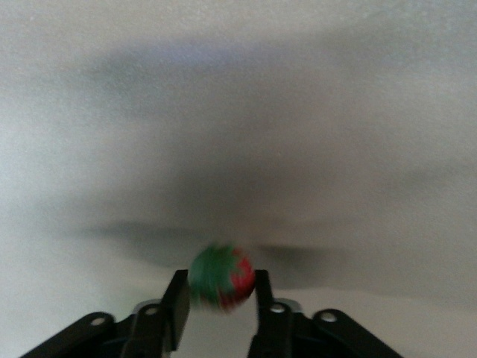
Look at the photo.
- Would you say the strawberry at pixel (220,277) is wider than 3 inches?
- No.
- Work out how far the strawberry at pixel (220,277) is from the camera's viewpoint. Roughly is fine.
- Around 5 inches.
